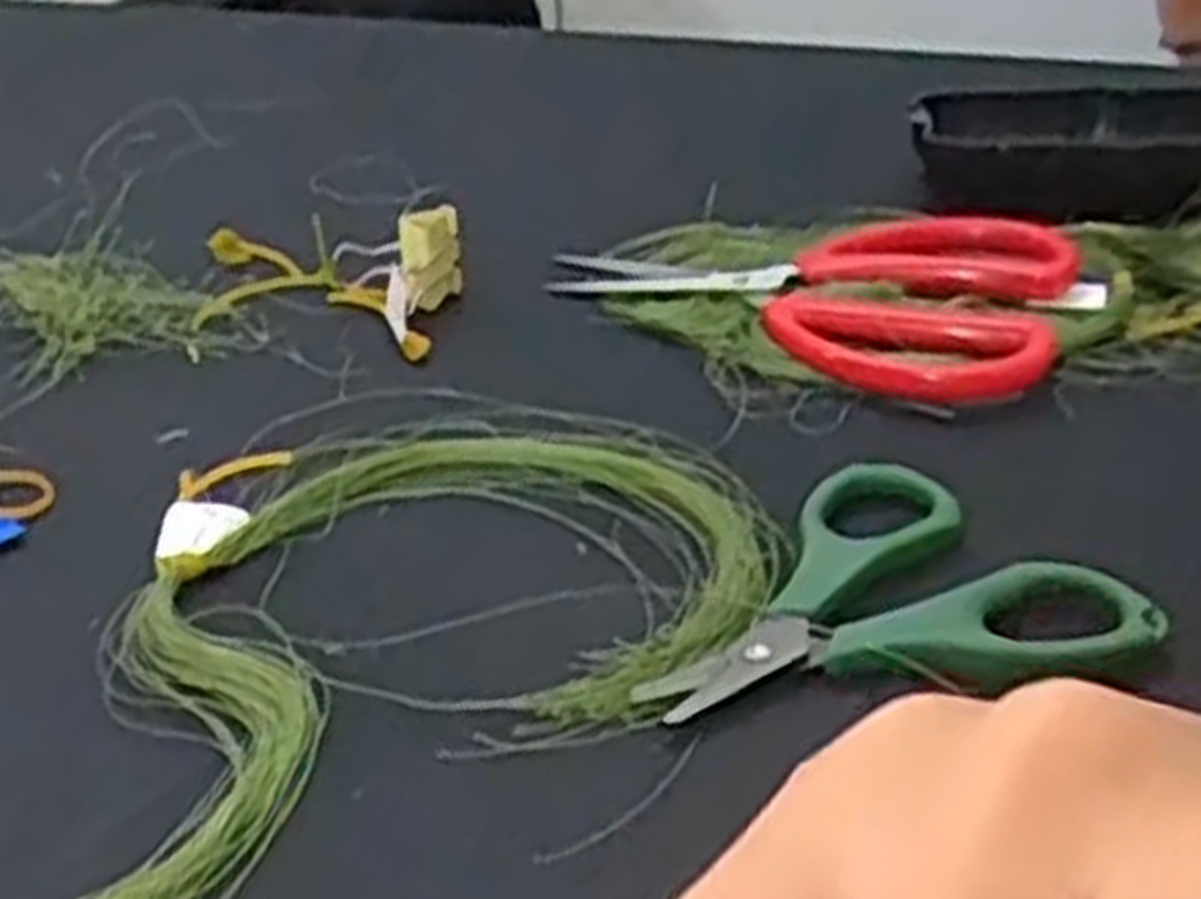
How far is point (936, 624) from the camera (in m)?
0.318
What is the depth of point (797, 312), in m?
0.432
